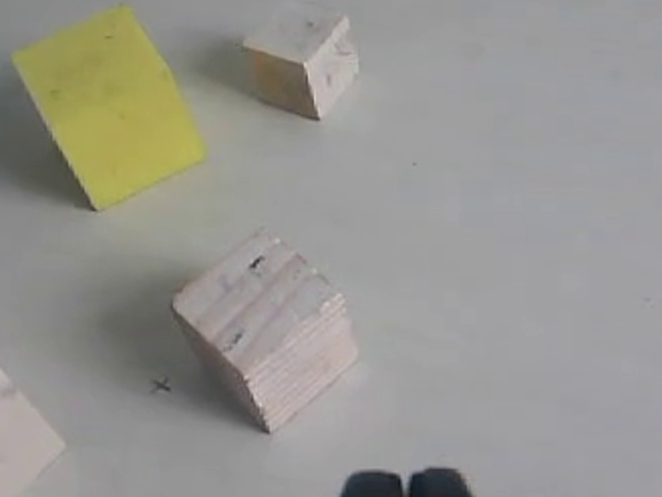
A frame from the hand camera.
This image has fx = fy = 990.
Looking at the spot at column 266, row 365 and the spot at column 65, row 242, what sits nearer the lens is the spot at column 266, row 365.
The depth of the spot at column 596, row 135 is four hundred sixty-eight millimetres.
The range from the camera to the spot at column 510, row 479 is three hundred seventy-one millimetres.
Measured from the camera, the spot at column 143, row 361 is four hundred thirty-seven millimetres away.
